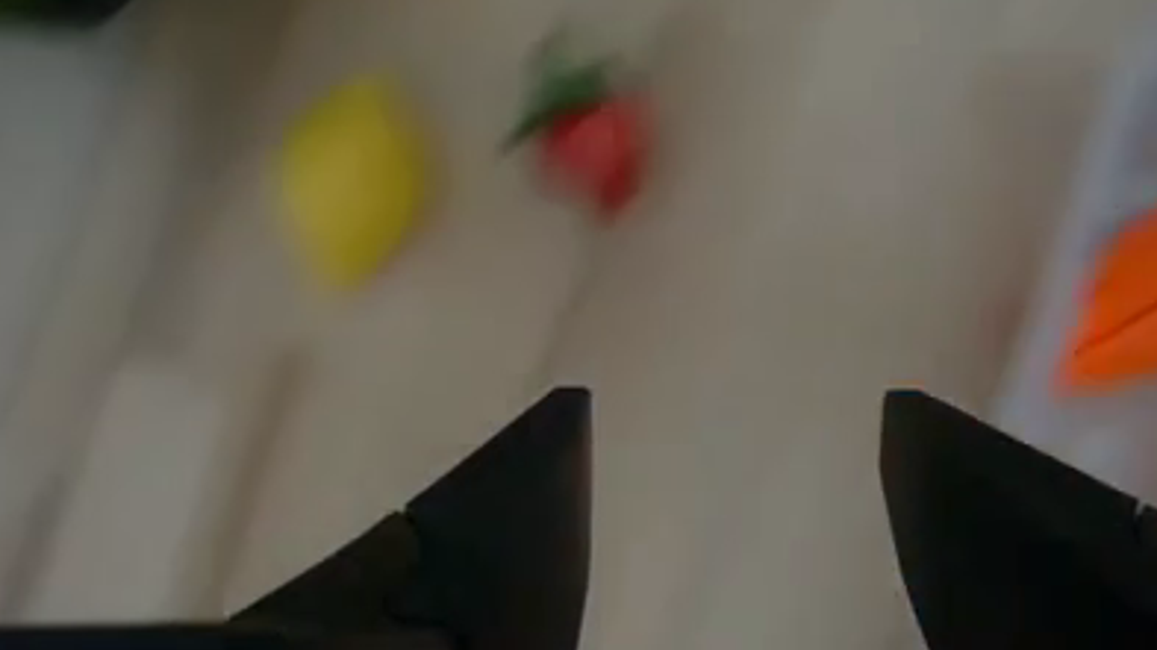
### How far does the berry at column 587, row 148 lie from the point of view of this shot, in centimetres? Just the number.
27.3

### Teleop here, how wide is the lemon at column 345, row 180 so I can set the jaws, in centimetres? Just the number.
4.8

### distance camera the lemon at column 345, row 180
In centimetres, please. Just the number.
26.9

